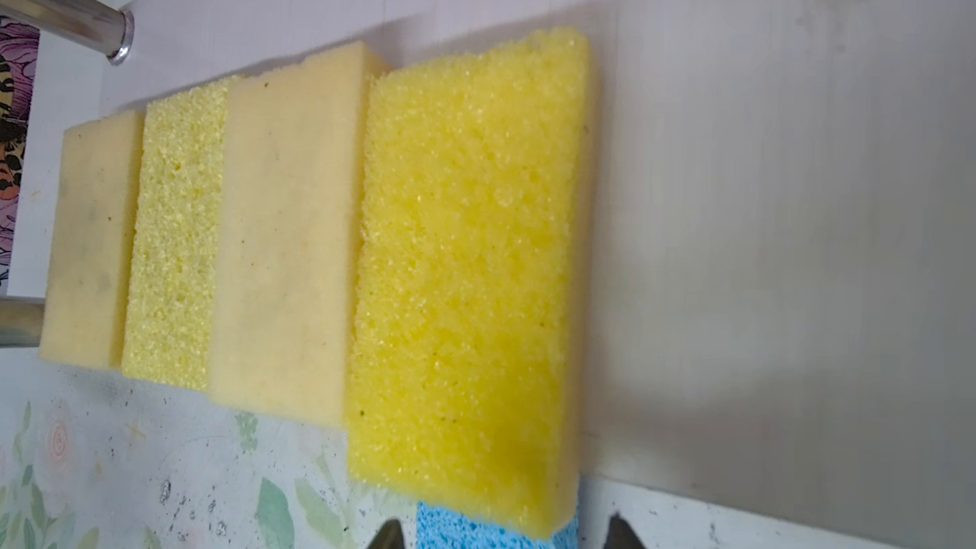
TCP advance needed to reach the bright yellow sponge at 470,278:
4.6 centimeters
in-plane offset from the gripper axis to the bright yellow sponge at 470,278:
left: 1.0 centimeters, then up: 3.4 centimeters
